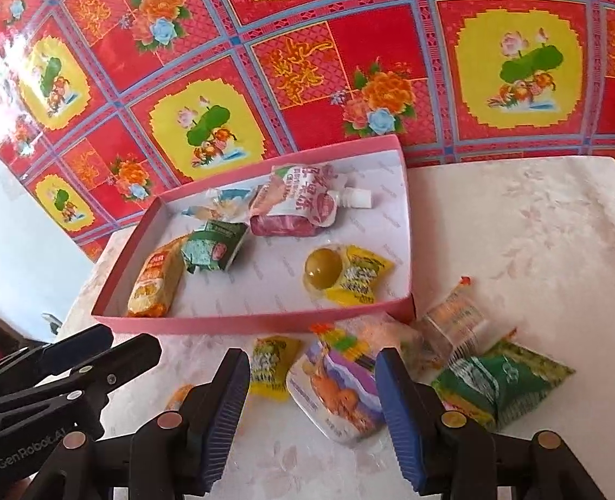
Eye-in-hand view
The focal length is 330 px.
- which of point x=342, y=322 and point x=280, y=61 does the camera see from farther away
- It would be point x=280, y=61.
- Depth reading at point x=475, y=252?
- Depth: 20.6 cm.
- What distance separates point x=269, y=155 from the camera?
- Somewhere near 32.0 cm.
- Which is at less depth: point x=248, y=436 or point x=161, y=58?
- Point x=248, y=436 is the nearer one.
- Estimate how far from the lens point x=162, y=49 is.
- Roughly 23.9 cm from the viewpoint.
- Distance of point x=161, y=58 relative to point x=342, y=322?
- 27.4 cm or so.
